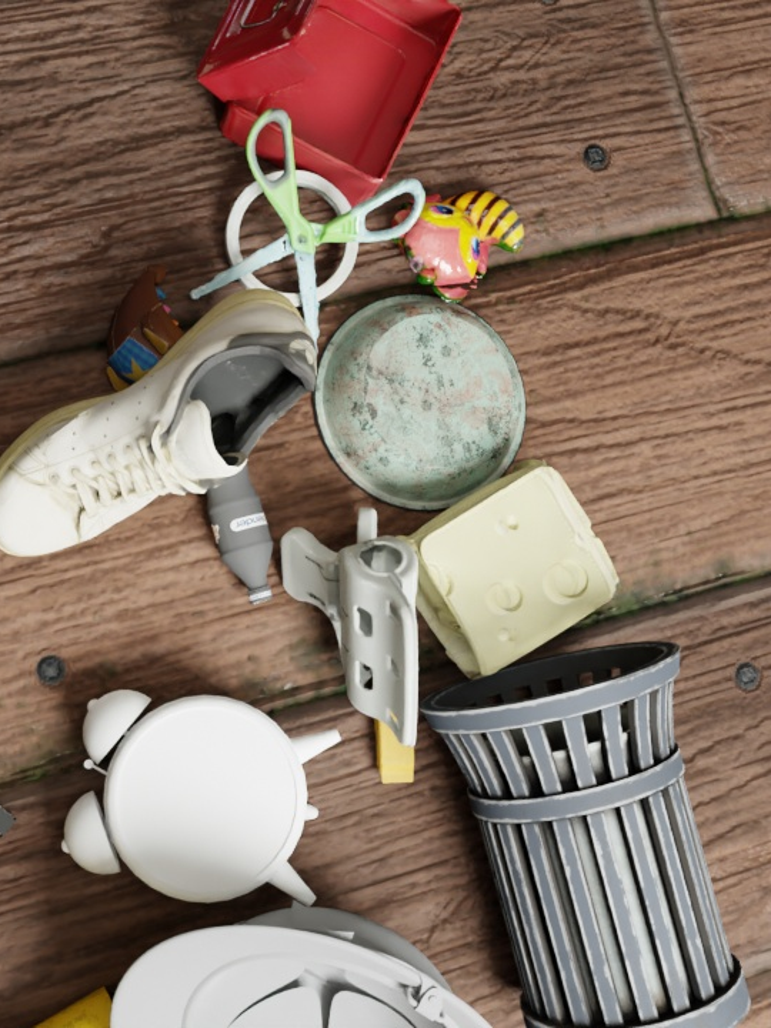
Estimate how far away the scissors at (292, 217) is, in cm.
87.7
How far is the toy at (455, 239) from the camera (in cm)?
92.5
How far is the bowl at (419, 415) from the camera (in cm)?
90.8
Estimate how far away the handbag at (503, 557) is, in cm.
87.8
